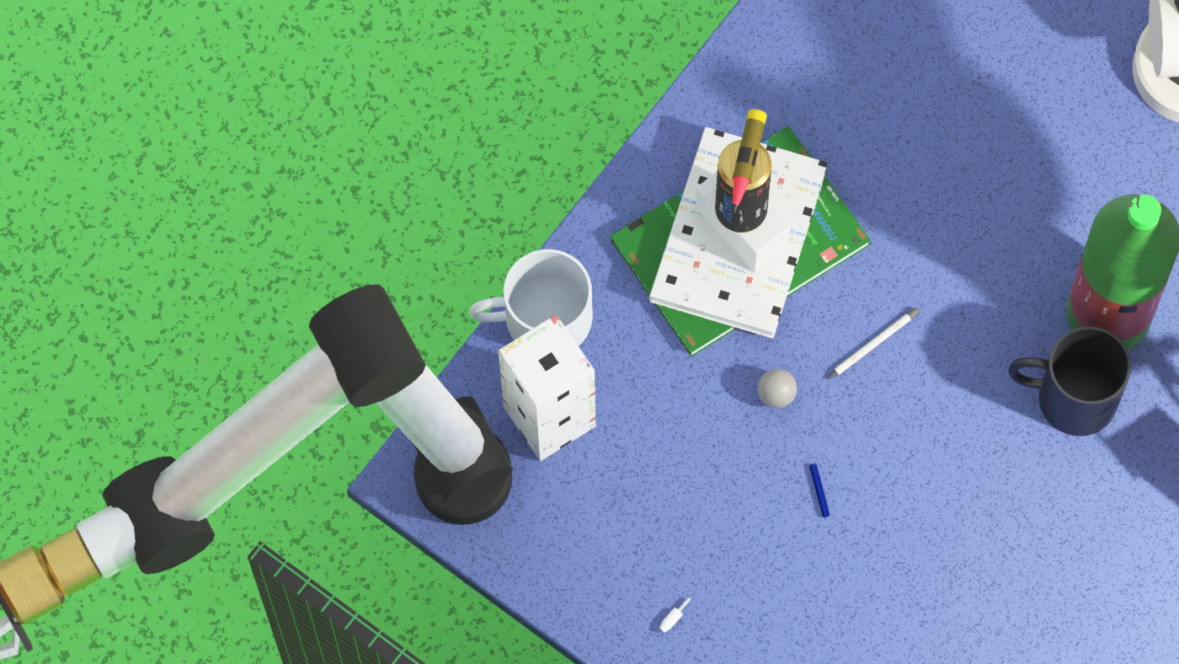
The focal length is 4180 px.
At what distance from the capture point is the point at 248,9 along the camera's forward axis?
5.33 m

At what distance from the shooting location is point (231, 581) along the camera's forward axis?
16.711ft

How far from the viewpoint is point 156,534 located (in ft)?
12.47

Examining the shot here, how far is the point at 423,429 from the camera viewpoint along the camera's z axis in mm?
3914

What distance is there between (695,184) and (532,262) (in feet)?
0.63

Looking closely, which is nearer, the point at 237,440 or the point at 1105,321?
the point at 237,440

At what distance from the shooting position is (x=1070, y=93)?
436.2cm

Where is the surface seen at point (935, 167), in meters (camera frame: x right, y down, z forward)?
(0.359, -0.171, 4.337)

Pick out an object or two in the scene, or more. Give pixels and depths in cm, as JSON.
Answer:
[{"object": "box", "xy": [547, 387], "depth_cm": 406.5}, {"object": "plug", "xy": [673, 617], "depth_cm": 418.0}]

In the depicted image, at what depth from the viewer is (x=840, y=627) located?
4.19 metres

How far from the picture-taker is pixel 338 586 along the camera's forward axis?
5.09m

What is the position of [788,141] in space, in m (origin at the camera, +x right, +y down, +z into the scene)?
(0.206, -0.198, 4.332)

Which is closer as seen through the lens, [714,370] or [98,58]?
[714,370]

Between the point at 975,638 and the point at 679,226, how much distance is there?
0.52 meters

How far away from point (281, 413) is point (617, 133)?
5.274ft

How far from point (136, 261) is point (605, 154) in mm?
603

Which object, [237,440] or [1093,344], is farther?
[1093,344]

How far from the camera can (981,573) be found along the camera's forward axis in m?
4.20
